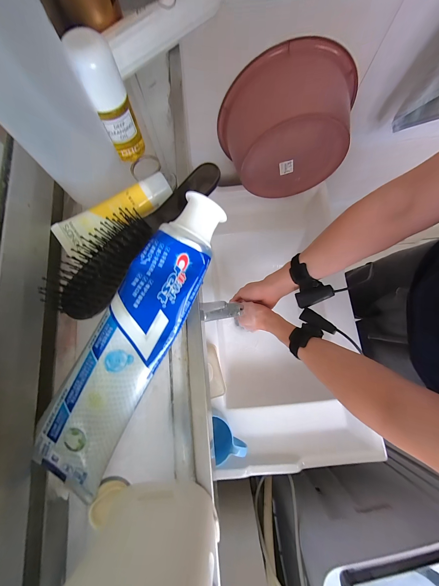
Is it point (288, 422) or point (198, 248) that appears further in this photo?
point (288, 422)

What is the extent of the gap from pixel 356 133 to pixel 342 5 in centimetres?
30.7

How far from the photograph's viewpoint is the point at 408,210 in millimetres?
298

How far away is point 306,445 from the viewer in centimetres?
51.6

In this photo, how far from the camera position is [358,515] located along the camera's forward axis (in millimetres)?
440

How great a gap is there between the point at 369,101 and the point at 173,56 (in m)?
0.551

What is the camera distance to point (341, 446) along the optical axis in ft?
1.688

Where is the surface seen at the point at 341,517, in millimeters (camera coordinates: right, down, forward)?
(235, 432, 440)

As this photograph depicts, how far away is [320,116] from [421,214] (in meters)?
0.268

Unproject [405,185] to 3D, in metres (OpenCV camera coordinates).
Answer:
(0.245, -0.142, 0.301)

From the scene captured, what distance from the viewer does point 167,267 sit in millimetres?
143

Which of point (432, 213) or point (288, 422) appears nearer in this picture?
point (432, 213)

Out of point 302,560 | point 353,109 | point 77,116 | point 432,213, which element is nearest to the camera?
point 77,116

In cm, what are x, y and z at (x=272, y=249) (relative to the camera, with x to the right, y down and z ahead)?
(15.8, -12.8, 67.7)

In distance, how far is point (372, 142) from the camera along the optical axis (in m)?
0.637

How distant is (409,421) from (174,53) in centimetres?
46.0

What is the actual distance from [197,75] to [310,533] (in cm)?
91.2

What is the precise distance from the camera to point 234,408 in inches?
21.96

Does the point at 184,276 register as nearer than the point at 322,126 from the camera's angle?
Yes

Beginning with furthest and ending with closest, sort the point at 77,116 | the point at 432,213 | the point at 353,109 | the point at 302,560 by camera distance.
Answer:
1. the point at 353,109
2. the point at 302,560
3. the point at 432,213
4. the point at 77,116

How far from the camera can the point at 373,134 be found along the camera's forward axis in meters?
0.618

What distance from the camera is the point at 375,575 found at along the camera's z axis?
1.114 ft

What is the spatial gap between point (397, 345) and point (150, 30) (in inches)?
24.66
